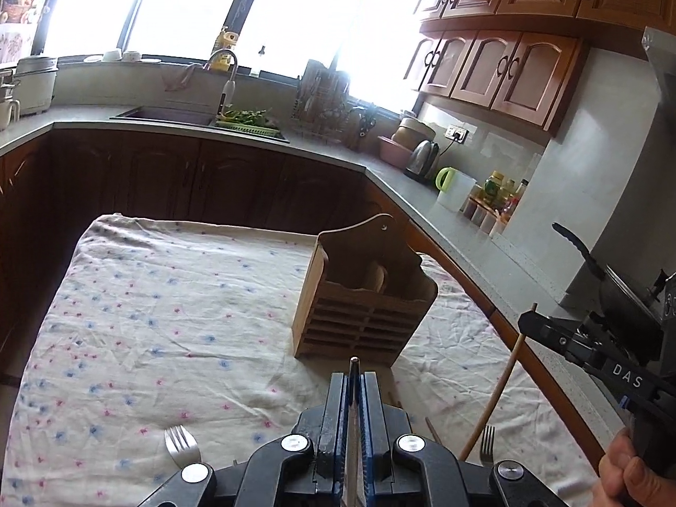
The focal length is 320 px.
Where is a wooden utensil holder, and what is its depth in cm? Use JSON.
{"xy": [366, 290], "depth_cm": 36.0}
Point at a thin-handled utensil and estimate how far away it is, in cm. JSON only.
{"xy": [181, 444], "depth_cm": 24.4}
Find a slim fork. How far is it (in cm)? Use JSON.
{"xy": [485, 450], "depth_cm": 37.2}
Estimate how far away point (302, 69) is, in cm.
140.2
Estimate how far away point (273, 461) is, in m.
0.068
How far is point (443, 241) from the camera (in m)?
0.882
